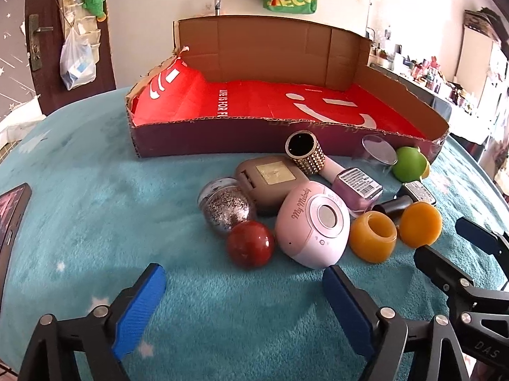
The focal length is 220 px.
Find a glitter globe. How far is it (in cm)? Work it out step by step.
Location: (226, 208)
Opposite edges: (204, 216), (245, 193)
Apparent size = √((245 − 204)² + (216 − 193)²) = 47 px
Physical size ≈ 2.8 cm
Depth = focal length × physical size / apparent size = 220 × 2.8 / 47 = 13.1 cm
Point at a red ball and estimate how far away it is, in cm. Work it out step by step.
Location: (251, 244)
Opposite edges: (226, 249), (274, 240)
Apparent size = √((274 − 226)² + (249 − 240)²) = 49 px
Physical size ≈ 2.5 cm
Depth = focal length × physical size / apparent size = 220 × 2.5 / 49 = 11.2 cm
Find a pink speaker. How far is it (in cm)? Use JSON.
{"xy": [313, 226], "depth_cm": 11.2}
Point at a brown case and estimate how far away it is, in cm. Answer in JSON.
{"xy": [269, 186], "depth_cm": 14.6}
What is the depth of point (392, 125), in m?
0.261
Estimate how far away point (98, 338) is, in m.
0.052
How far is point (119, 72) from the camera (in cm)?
108.7
